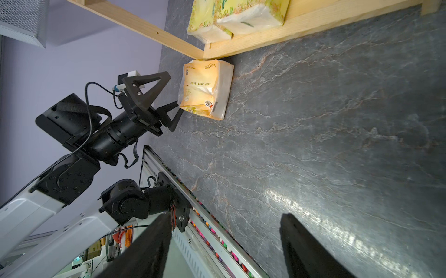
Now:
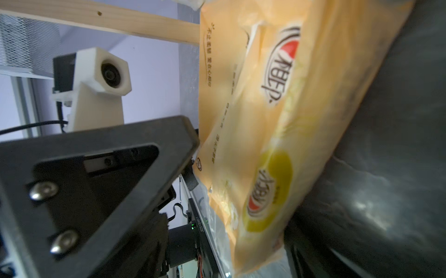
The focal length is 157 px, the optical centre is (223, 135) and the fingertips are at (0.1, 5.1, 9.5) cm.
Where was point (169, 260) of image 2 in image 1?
[150, 207]
